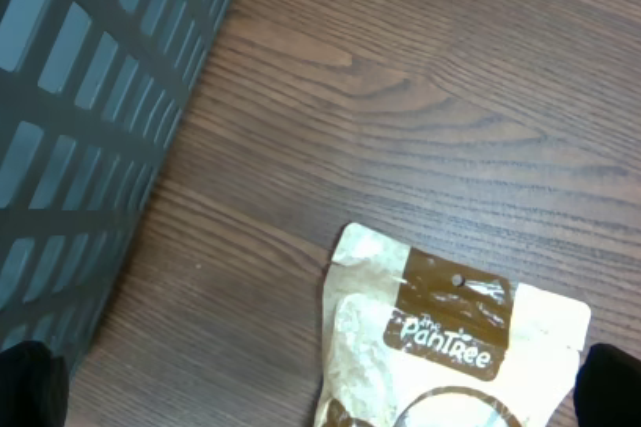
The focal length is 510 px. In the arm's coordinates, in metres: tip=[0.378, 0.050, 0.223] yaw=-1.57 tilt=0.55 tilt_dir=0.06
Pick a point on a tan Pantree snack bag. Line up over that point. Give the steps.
Tan Pantree snack bag: at (453, 343)
Spot straight below the gripper: (314, 281)
Gap right in the image ≈ 0.082 m
Gap up in the image ≈ -0.033 m
Image right, in the arm's axes = (cos(yaw), sin(yaw)) = (cos(-1.57), sin(-1.57)) = (0.001, -1.000)
Image up, in the arm's axes = (-sin(yaw), cos(yaw)) = (1.000, 0.001)
Move = gap right · image right + gap up · image up = 0.082 · (0.001, -1.000) + (-0.033) · (1.000, 0.001) = (-0.033, -0.082) m
Target = tip + move = (0.378, 0.050) + (-0.033, -0.082) = (0.345, -0.032) m
Length of the move = √((-0.033)² + (-0.082)²) = 0.088 m
Lined up already (within 0.02 m)? 0.088 ≥ 0.02, so no
